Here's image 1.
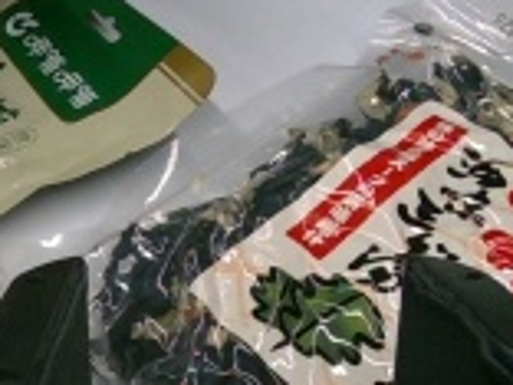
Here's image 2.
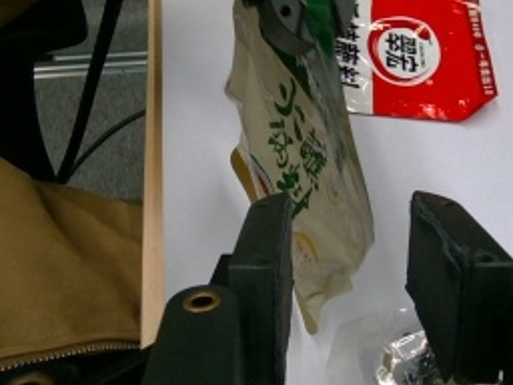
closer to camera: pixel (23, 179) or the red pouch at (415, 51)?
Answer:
pixel (23, 179)
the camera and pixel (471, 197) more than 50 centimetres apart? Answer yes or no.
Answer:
no
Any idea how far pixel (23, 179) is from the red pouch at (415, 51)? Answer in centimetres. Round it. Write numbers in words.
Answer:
thirty-two centimetres
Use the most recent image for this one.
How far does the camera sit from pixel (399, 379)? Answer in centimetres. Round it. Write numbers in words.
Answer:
twenty-two centimetres
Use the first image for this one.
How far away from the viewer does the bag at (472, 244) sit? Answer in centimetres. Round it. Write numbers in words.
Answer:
twenty-one centimetres
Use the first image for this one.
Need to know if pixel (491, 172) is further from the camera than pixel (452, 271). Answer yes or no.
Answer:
yes
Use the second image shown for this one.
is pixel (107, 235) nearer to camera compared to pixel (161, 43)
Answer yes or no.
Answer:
yes
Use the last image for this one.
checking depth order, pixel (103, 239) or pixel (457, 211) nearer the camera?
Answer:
pixel (457, 211)
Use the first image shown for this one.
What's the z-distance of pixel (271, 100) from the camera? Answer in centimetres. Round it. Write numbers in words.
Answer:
twenty-five centimetres
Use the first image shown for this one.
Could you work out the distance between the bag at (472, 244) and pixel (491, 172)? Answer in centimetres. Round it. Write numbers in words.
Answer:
three centimetres
